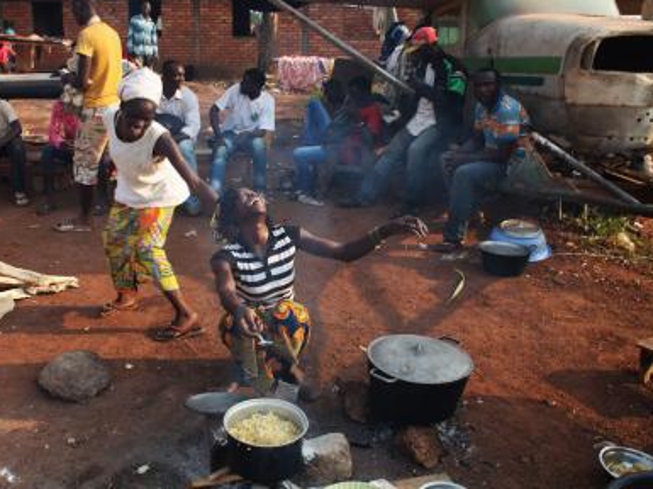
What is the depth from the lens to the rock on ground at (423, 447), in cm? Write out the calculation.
Opposite edges: (400, 446), (442, 446)
Real size across the line of sight ≈ 21.1 cm
Apparent size = 442 - 400 = 42 px
Focal length ≈ 610 px
Distance from the camera = focal length * real size / apparent size = 610 * 21.1 / 42 = 306.5 cm
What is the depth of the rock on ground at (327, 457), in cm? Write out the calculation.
Opposite edges: (327, 432), (327, 483)
Real size across the line of sight ≈ 23.4 cm
Apparent size = 483 - 432 = 51 px
Distance from the camera = focal length * real size / apparent size = 610 * 23.4 / 51 = 279.9 cm
